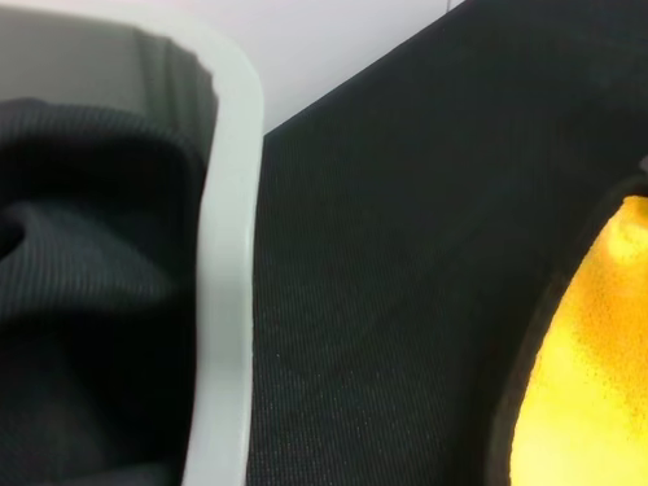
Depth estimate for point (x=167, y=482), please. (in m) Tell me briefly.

Relative to the camera, point (x=167, y=482) sits at a depth of 0.144 meters.

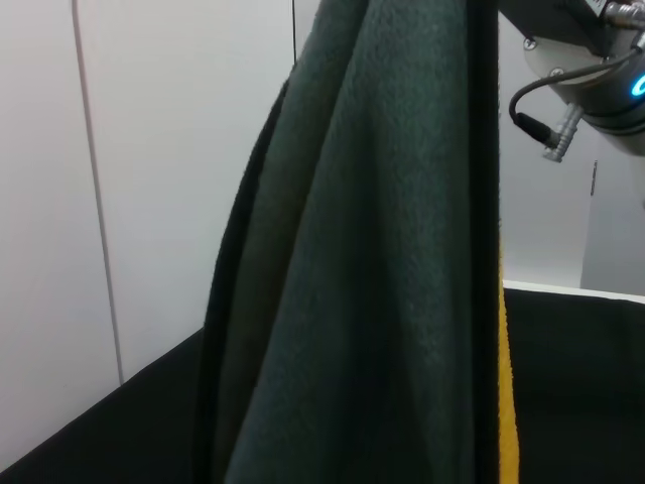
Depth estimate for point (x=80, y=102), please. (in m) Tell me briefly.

Relative to the camera, point (x=80, y=102) sits at a depth of 0.470 meters.

